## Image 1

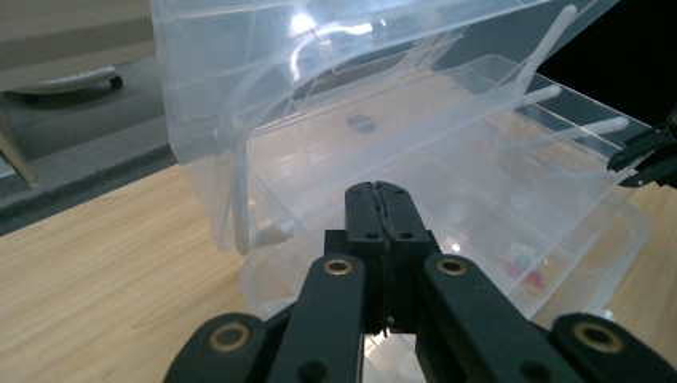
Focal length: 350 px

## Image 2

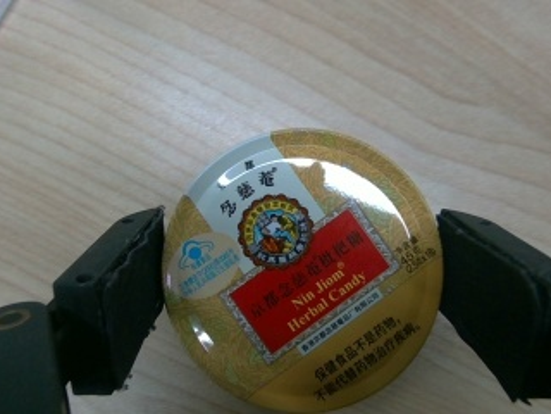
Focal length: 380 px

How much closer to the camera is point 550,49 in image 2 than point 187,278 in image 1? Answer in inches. 8.6 inches
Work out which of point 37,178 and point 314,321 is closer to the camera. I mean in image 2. point 314,321
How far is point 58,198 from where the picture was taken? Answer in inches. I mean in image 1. 45.4 inches
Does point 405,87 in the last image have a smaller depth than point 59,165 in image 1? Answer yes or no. yes
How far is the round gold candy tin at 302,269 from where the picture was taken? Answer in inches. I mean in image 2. 3.2 inches
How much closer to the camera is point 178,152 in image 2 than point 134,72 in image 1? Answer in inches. 64.7 inches
